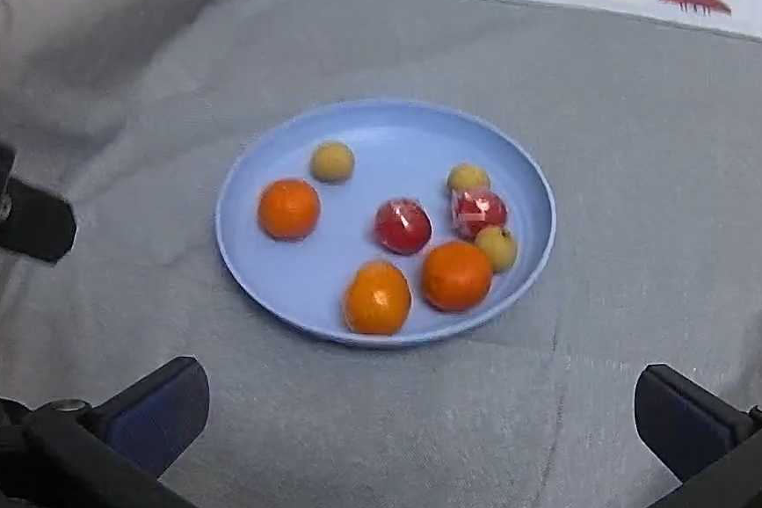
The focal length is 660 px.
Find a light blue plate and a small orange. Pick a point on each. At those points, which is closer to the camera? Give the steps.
Light blue plate: pixel (402, 144), depth ≈ 44.4 cm
Small orange: pixel (290, 207), depth ≈ 37.5 cm
Depths: 37.5 < 44.4
Closer to the camera: small orange
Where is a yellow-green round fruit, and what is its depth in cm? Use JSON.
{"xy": [334, 160], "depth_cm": 41.4}
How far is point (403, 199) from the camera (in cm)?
37.8
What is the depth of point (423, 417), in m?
0.307
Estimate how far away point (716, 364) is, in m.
0.321
